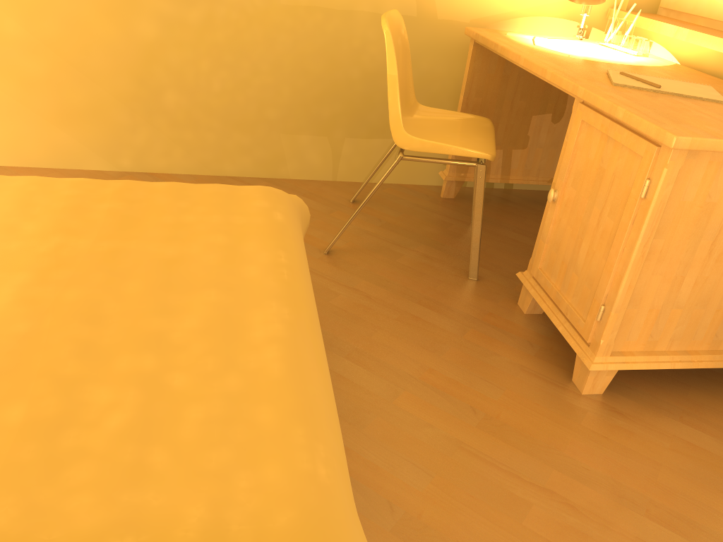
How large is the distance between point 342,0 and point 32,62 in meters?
1.21

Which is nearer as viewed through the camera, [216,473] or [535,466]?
[216,473]

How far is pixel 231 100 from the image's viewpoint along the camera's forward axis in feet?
8.47

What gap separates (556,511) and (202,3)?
6.95ft

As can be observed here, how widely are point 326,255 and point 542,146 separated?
3.86 feet

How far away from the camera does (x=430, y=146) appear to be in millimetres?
2008

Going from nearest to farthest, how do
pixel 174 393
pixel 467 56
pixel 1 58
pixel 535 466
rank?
pixel 174 393 < pixel 535 466 < pixel 1 58 < pixel 467 56

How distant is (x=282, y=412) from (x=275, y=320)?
0.23m

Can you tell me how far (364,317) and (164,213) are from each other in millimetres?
725

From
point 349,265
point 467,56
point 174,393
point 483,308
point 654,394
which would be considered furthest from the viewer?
point 467,56

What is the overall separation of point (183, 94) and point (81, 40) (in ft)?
1.34

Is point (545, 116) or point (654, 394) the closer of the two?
point (654, 394)

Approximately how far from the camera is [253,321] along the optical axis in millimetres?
1056

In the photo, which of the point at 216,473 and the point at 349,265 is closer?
the point at 216,473

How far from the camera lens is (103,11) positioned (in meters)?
2.34

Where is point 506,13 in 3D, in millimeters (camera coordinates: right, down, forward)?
(603, -1069, 2600)

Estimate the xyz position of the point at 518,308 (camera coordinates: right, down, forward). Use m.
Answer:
(0.51, 0.12, 2.04)

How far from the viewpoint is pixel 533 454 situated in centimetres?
146

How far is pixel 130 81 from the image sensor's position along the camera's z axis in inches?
97.5

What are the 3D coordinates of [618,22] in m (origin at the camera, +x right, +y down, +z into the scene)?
(0.99, -0.96, 2.41)

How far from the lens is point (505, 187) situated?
301cm

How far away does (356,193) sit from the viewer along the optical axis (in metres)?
2.62

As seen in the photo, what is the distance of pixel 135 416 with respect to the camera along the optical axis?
831 mm
